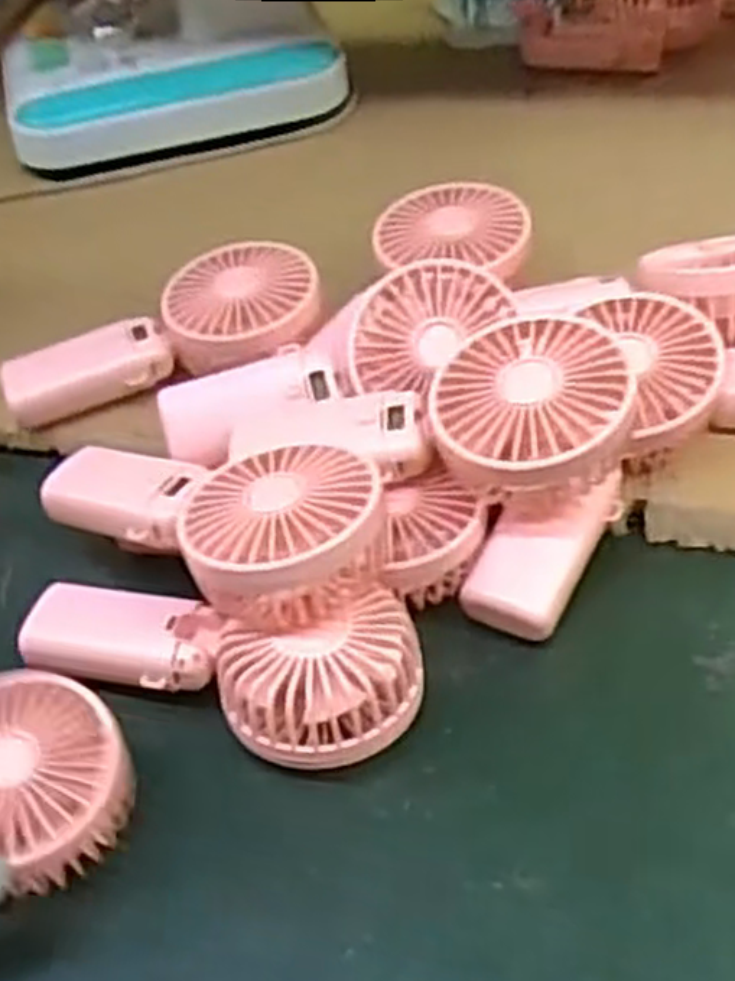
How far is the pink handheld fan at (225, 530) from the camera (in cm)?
49.1
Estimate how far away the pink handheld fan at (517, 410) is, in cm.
50.3
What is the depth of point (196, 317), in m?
0.583
